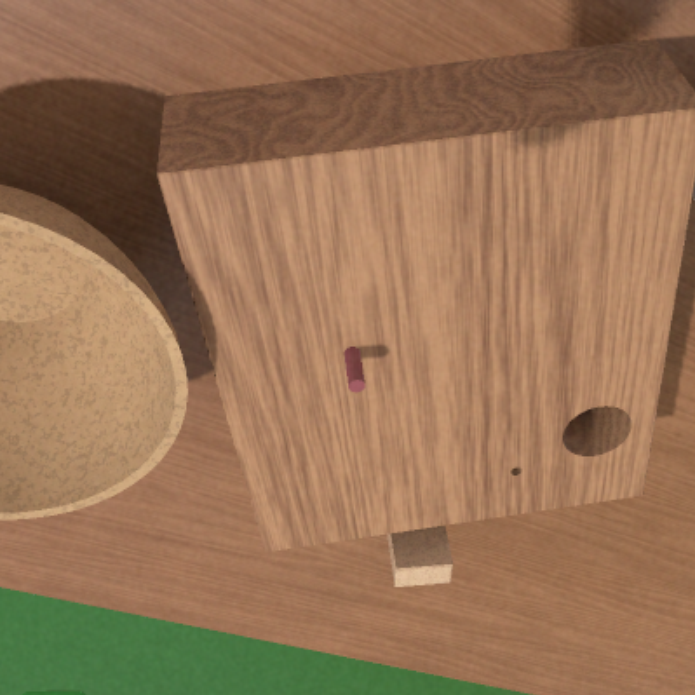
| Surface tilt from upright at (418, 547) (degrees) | 0 |
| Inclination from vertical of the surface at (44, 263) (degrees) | 90 |
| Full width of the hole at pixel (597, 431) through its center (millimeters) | 27 |
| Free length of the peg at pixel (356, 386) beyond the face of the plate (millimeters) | 17 |
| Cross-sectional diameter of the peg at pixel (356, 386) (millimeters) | 5 |
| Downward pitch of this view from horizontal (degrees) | 50 |
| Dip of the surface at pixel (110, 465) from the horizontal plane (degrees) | 75 |
